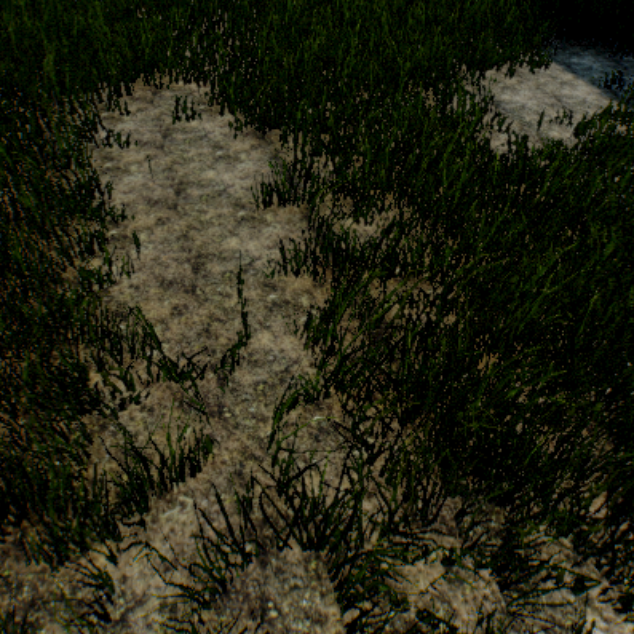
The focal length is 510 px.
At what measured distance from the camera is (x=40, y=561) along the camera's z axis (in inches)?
99.0

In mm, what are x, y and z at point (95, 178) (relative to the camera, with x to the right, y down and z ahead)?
(-1815, -1168, 4193)

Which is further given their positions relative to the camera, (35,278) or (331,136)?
(331,136)

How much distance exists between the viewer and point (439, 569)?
257cm

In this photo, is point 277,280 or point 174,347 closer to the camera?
point 174,347

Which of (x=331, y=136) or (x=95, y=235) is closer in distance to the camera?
(x=95, y=235)

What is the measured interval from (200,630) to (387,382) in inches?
55.3

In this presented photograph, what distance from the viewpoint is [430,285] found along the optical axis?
3832 millimetres

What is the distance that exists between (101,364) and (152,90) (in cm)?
392

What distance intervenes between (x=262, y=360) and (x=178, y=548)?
112cm

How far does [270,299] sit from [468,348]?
54.7 inches

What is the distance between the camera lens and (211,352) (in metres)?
3.33

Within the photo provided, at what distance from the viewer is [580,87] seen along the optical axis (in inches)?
261

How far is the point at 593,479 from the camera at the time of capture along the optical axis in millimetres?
2642

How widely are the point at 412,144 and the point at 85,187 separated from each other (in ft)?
8.97

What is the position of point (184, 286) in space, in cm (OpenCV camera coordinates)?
(-93, -24, 369)

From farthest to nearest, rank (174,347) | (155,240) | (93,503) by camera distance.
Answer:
(155,240)
(174,347)
(93,503)

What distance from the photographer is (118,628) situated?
2.39m

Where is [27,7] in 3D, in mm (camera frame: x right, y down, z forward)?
(-3625, -3912, 6160)

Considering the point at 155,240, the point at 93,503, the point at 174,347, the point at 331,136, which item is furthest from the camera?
the point at 331,136

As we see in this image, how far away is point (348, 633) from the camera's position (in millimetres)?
2348

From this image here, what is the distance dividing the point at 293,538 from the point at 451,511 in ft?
2.66

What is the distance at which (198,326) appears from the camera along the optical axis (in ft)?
11.3
